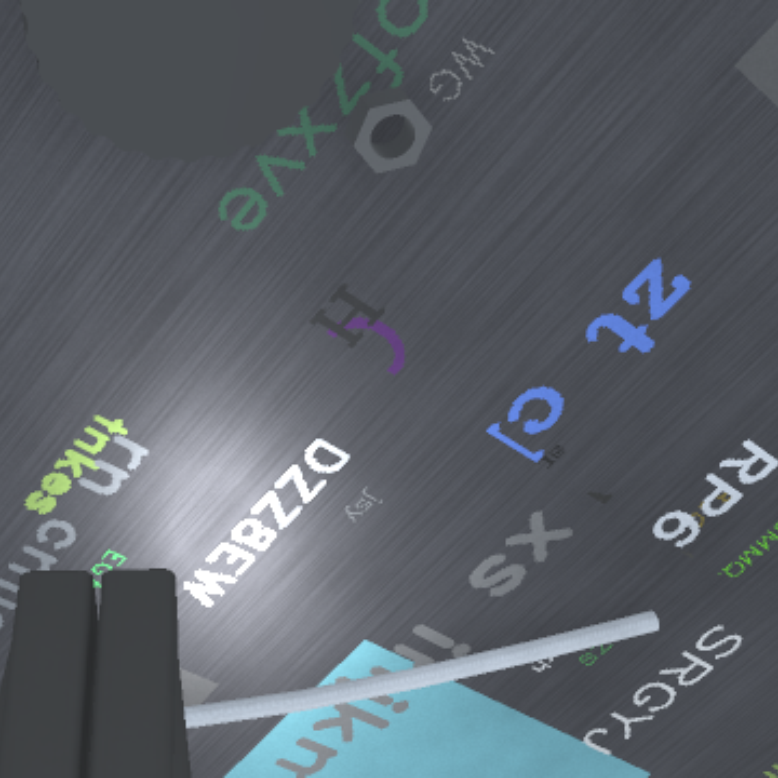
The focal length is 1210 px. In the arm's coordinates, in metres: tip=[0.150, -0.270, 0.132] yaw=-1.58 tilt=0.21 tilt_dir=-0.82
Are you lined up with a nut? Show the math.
Nut: pixel (396, 148)
Spot straight below the gripper: (34, 104)
Offset right in the picture ≈ 0.065 m
Offset up in the picture ≈ -0.011 m
Picture right, in the arm's axes = (cos(yaw), sin(yaw)) = (cos(-1.58), sin(-1.58)) = (-0.009, -1.000)
Picture up, in the arm's axes = (-sin(yaw), cos(yaw)) = (1.000, -0.009)
Move = offset right * picture right + offset up * picture up = 0.065 * (-0.009, -1.000) + (-0.011) * (1.000, -0.009) = (-0.012, -0.065) m
New position = tip + move = (0.150, -0.270) + (-0.012, -0.065) = (0.138, -0.335) m
Length of the move = sqrt((-0.012)^2 + (-0.065)^2) = 0.066 m
Lined up (within 0.02 m)? 0.066 >= 0.02, so no
